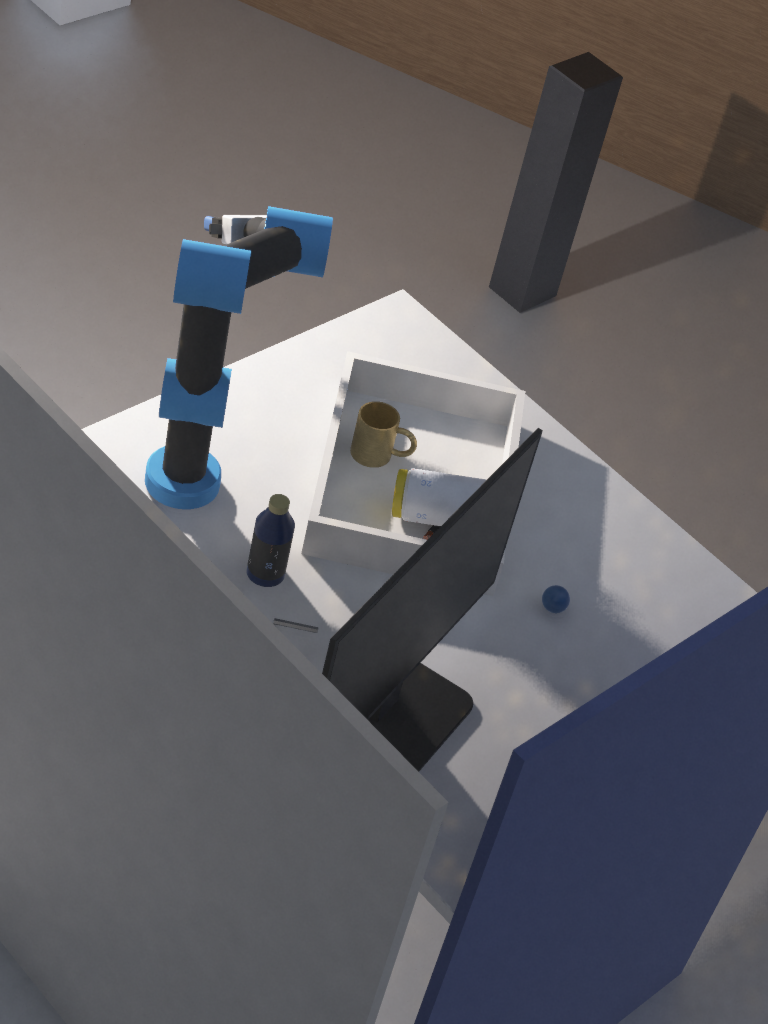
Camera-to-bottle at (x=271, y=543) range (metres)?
Roughly 2.88 m
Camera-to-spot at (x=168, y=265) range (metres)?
Roughly 4.87 m
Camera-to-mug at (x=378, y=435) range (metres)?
Roughly 3.11 m
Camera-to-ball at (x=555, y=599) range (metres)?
Roughly 2.98 m
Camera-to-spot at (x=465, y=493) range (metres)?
Roughly 3.02 m
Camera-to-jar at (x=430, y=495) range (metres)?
Roughly 3.02 m
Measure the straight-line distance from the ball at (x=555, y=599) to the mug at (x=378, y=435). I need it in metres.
Roughly 0.39 m
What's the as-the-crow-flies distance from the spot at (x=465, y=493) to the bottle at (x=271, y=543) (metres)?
Roughly 0.33 m
